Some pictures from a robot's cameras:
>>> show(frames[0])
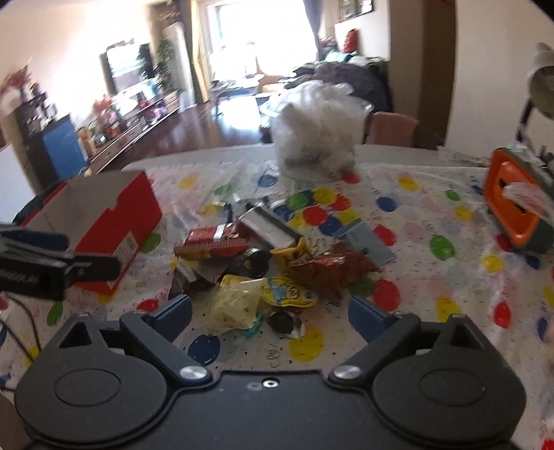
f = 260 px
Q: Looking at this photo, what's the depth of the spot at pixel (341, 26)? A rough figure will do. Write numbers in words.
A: Three hundred four centimetres
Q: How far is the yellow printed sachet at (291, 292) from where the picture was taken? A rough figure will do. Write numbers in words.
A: Thirty-one centimetres
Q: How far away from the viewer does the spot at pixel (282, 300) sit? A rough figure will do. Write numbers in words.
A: Thirty centimetres
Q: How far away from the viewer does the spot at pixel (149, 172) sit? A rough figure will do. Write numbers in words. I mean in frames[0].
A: Sixty-six centimetres
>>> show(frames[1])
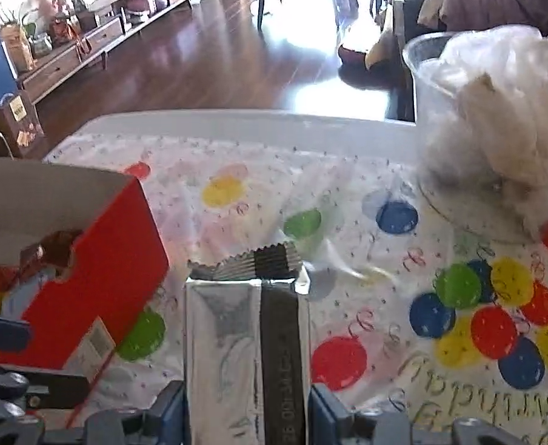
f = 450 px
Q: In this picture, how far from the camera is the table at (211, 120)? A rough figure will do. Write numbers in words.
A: Sixty-three centimetres
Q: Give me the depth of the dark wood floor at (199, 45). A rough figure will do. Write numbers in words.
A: Three hundred twenty-five centimetres
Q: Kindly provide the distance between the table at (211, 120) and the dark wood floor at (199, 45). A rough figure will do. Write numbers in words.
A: Two hundred ninety-three centimetres
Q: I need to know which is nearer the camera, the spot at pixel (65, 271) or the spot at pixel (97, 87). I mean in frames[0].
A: The spot at pixel (65, 271)
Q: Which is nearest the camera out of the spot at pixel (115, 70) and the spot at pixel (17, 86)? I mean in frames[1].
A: The spot at pixel (17, 86)
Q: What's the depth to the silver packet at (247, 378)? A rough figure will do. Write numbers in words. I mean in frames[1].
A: Thirteen centimetres
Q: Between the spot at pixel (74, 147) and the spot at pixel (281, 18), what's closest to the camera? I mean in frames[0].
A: The spot at pixel (74, 147)
